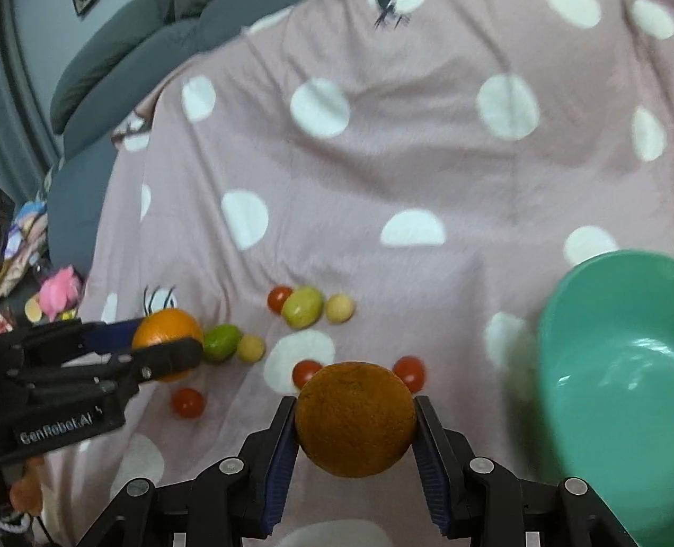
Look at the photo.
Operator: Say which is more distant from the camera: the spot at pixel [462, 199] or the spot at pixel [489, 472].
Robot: the spot at pixel [462, 199]
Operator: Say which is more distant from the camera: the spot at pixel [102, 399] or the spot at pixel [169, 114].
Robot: the spot at pixel [169, 114]
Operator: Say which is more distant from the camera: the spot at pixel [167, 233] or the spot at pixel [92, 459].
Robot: the spot at pixel [167, 233]
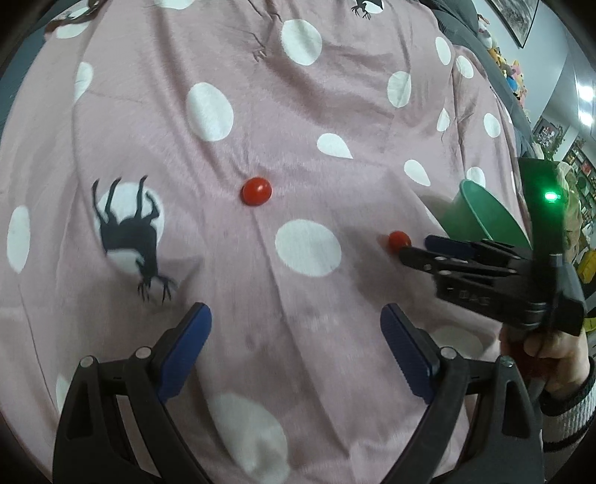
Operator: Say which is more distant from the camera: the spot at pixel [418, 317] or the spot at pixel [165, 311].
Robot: the spot at pixel [418, 317]
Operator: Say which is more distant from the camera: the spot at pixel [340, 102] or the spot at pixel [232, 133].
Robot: the spot at pixel [340, 102]
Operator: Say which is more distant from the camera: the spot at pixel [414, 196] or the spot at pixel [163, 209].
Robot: the spot at pixel [414, 196]
